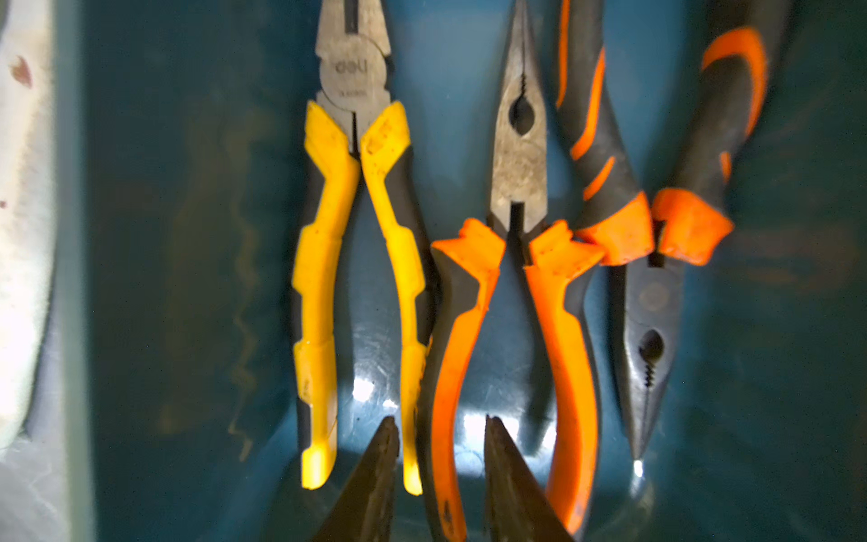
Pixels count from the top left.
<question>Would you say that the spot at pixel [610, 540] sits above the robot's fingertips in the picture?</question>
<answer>No.</answer>
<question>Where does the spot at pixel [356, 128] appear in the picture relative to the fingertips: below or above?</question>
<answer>In the picture, the spot at pixel [356, 128] is above the fingertips.</answer>
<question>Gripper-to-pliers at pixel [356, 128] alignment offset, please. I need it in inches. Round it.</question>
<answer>About 1 inch to the left and 3 inches up.</answer>
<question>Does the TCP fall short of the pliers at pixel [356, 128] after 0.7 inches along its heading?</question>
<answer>yes</answer>
